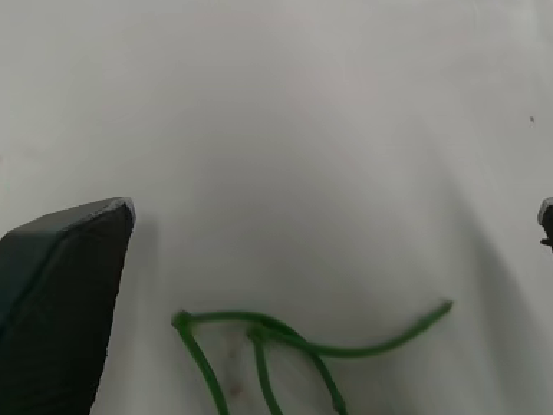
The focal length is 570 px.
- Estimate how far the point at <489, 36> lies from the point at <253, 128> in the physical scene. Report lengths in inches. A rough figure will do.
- Around 4 inches.
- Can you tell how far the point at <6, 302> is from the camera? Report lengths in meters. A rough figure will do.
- 0.06 meters or so.
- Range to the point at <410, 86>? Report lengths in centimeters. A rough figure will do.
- Somewhere near 16 centimeters.
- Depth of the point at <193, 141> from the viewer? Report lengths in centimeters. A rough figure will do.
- About 13 centimeters from the camera.
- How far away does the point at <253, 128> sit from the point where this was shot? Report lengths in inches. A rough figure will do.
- 5 inches from the camera.
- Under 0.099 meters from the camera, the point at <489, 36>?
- No
